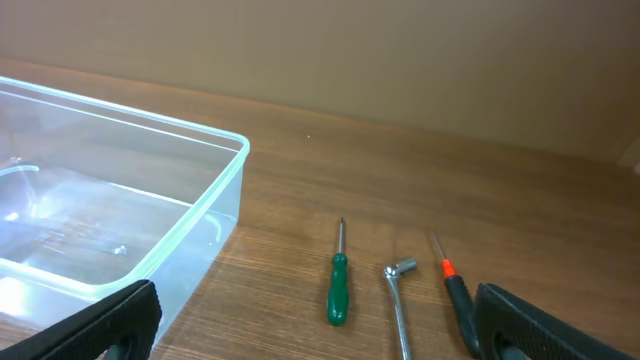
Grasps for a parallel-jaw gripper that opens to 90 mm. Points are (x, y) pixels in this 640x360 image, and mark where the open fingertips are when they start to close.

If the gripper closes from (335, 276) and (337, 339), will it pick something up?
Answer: No

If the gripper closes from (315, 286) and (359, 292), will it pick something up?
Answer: Yes

